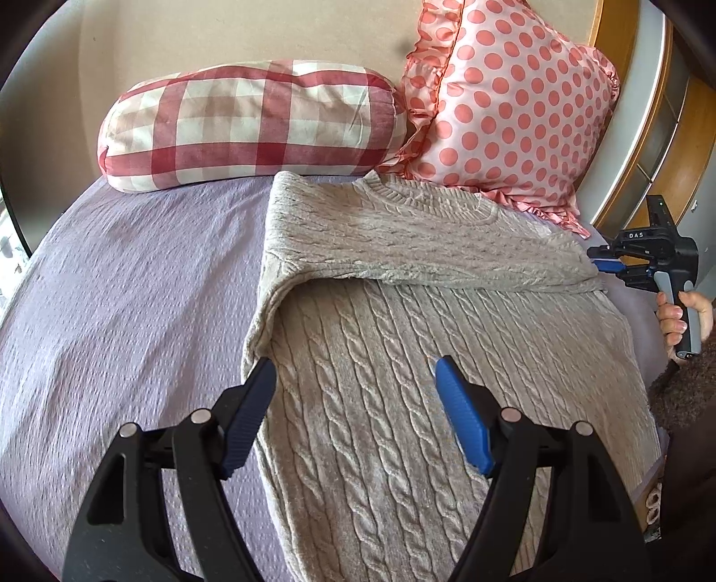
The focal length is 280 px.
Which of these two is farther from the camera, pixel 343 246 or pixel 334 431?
pixel 343 246

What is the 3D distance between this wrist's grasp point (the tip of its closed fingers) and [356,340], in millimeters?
60

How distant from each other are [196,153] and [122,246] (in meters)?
0.135

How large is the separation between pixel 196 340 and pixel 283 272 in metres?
0.081

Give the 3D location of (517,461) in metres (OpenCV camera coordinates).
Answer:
(0.042, 0.044, 0.053)

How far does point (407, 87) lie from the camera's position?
0.313 metres

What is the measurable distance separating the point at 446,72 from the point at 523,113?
13.8cm

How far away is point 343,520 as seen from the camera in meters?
0.111

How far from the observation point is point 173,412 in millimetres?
132

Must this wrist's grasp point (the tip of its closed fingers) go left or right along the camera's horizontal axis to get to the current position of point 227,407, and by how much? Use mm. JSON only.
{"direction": "left", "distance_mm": 42}

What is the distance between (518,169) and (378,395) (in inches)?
16.90

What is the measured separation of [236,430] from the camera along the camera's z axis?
70mm

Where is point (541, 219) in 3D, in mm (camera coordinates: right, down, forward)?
(368, -146, 447)

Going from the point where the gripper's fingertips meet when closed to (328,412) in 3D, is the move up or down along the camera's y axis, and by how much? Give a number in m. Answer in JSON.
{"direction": "down", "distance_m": 0.037}

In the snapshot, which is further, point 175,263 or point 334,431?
point 175,263

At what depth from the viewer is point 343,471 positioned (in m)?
0.131

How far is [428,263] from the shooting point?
0.231 meters

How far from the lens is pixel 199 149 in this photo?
0.249 meters

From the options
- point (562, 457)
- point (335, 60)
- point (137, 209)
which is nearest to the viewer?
point (562, 457)

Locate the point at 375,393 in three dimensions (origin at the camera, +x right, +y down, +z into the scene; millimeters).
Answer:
(12, 64, 166)

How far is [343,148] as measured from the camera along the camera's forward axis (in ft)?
1.018

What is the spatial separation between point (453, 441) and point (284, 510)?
0.111m

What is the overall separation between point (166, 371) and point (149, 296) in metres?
0.073

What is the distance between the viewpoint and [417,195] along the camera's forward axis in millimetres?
359

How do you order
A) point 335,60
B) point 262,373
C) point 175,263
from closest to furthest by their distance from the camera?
point 262,373
point 175,263
point 335,60

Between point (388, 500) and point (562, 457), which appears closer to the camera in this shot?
point (562, 457)

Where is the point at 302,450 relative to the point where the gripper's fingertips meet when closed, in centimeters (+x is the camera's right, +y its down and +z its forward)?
(-3.0, 5.3, 0.2)
